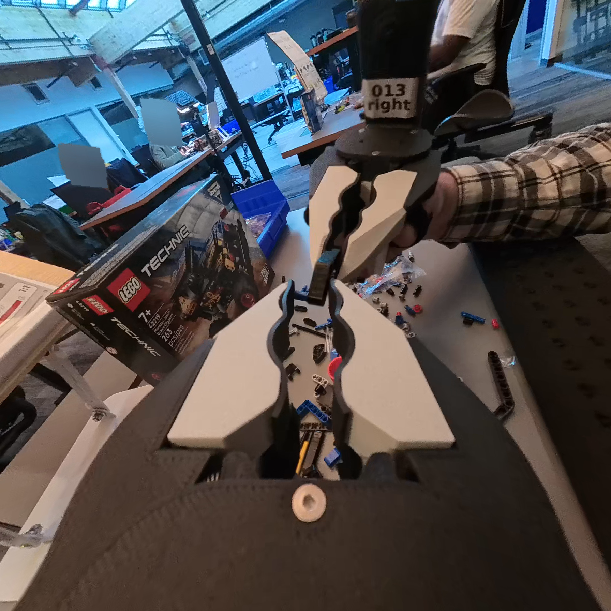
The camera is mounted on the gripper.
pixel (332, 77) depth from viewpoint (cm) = 360.4
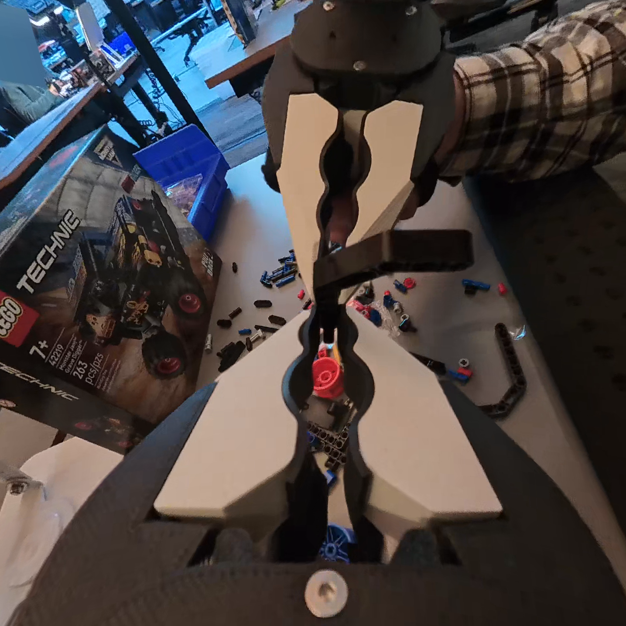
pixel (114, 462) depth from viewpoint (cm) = 35.1
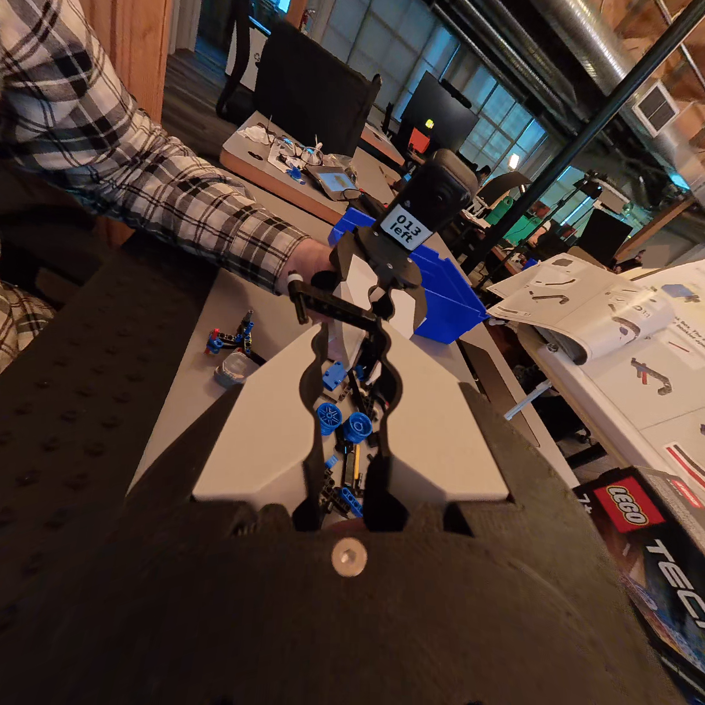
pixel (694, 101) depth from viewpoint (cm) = 403.0
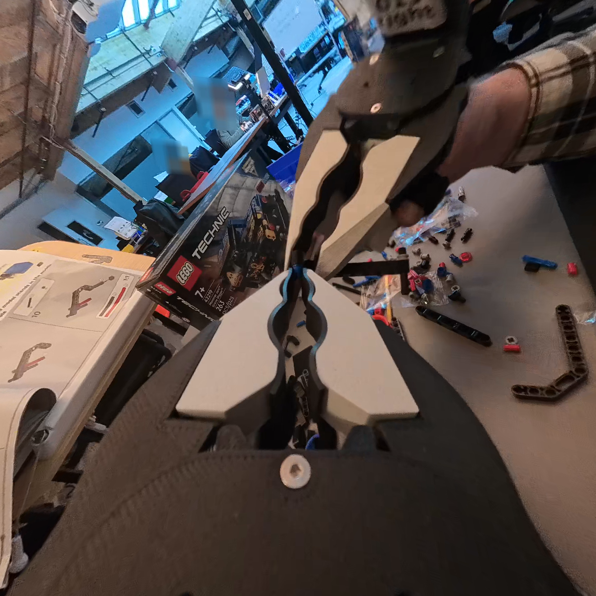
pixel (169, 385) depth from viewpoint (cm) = 7.0
